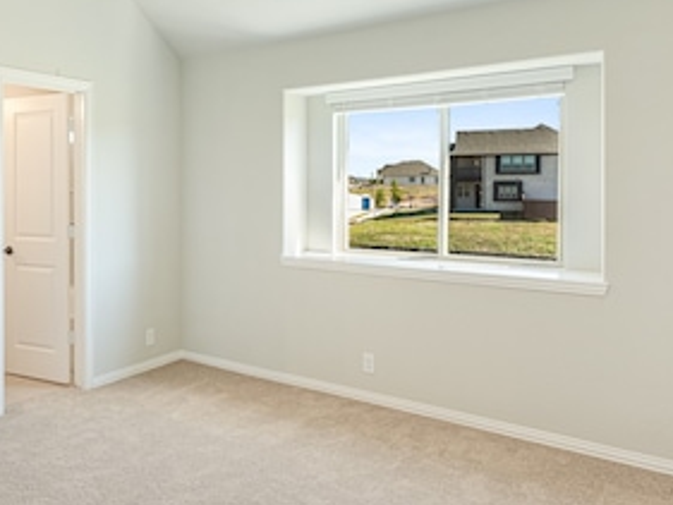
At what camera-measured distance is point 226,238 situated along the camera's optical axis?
5088mm

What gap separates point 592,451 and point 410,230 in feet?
5.80

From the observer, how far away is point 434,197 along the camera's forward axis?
477cm

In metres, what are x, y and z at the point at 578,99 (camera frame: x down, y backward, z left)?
(-0.92, -4.09, -1.37)

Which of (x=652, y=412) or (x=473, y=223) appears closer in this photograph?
(x=652, y=412)

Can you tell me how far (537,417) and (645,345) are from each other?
707mm

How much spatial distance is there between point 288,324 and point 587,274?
1.97 m

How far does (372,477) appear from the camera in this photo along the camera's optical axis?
11.3ft

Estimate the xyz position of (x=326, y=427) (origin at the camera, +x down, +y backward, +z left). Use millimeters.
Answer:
(1023, -4078, 99)

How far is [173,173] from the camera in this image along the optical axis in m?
5.18

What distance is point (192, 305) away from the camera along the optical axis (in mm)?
5302

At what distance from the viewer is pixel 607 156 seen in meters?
3.74

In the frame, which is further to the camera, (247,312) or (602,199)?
(247,312)

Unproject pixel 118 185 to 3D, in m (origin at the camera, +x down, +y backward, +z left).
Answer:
(-0.50, -4.64, 1.63)

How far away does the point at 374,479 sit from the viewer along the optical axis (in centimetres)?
342

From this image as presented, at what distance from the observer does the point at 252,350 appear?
16.6 ft

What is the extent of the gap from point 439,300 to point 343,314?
2.31ft

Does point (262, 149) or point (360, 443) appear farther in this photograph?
point (262, 149)

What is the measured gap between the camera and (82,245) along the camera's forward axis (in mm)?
4377

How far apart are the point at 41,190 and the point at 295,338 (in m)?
2.15

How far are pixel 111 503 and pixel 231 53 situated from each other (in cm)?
333
